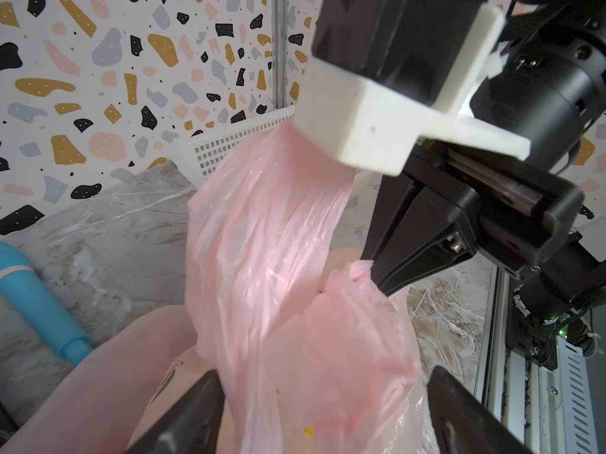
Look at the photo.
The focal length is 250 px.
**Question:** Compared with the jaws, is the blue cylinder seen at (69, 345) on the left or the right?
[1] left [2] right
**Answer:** [1] left

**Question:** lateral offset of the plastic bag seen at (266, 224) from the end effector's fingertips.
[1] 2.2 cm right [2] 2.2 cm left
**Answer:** [2] 2.2 cm left

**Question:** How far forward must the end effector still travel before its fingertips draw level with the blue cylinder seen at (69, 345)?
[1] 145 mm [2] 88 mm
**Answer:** [1] 145 mm

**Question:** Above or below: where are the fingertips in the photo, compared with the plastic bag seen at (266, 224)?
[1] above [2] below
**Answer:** [2] below

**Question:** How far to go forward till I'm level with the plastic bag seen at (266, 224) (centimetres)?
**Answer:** 2.2 cm.

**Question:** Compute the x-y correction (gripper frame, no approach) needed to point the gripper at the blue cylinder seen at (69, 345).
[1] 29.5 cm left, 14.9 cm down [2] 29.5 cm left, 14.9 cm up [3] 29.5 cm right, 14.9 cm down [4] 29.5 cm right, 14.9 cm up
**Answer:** [1] 29.5 cm left, 14.9 cm down

